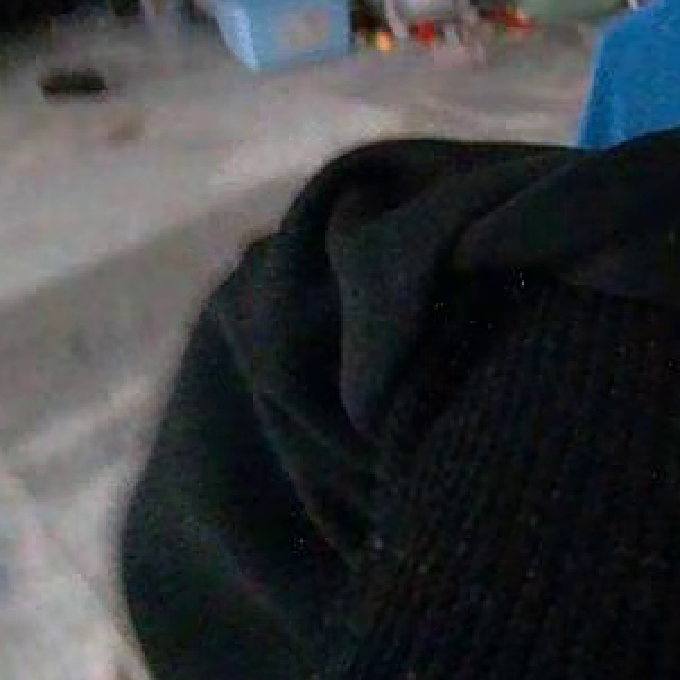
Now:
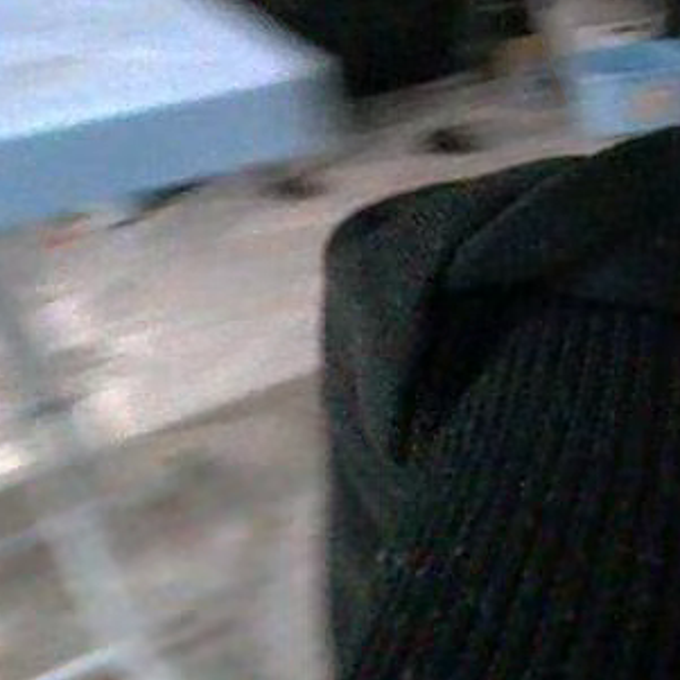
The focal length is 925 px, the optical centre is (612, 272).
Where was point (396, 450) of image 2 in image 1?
on the gripper
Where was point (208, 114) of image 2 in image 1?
out of view
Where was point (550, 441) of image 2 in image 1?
on the gripper
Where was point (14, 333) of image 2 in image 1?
out of view
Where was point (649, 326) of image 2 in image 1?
on the gripper
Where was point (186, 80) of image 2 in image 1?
out of view
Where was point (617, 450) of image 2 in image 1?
on the gripper
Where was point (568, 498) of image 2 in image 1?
on the gripper
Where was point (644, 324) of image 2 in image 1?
on the gripper
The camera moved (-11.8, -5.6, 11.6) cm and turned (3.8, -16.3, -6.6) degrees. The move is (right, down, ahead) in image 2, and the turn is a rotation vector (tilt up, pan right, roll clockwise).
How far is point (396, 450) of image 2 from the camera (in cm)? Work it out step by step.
Match in image 1: it moves with the camera, so can't triangulate
Depth by eye ≈ 7.1 cm
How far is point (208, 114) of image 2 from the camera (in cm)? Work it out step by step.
Match in image 1: out of view, so can't triangulate
Depth by eye ≈ 44.6 cm
